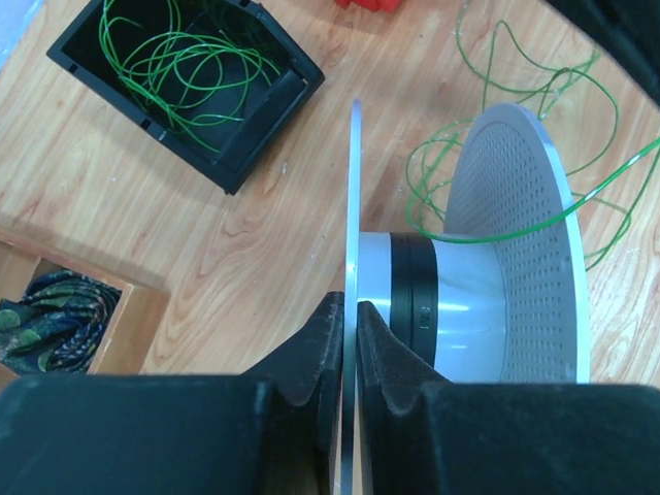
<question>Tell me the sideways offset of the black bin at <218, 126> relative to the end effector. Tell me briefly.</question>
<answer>Estimate: 0.119 m to the left.</answer>
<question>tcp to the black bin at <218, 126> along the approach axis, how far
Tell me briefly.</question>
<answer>The black bin at <218, 126> is 0.244 m ahead.</answer>
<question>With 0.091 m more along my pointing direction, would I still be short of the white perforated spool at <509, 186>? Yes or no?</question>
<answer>no</answer>
